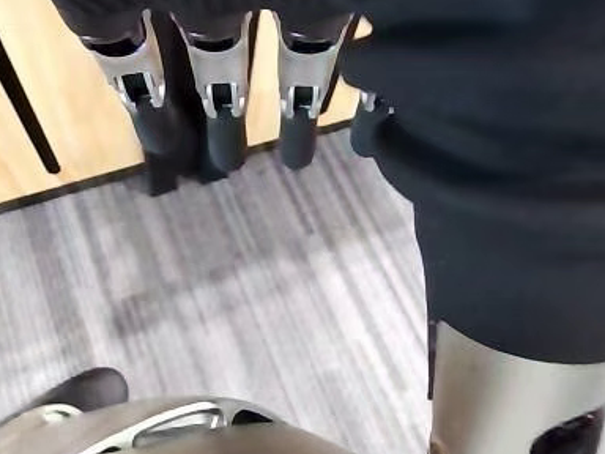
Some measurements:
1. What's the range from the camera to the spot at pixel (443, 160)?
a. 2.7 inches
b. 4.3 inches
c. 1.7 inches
a. 2.7 inches
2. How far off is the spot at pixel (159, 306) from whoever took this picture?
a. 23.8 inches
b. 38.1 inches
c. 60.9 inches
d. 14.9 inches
a. 23.8 inches
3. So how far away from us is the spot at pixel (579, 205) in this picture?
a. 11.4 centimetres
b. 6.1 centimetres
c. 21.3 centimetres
b. 6.1 centimetres
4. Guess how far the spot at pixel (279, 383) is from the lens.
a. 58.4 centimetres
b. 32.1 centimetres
a. 58.4 centimetres
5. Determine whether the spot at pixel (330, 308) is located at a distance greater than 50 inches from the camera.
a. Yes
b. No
b. No
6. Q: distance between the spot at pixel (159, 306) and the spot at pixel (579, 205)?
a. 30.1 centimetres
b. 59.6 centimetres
b. 59.6 centimetres
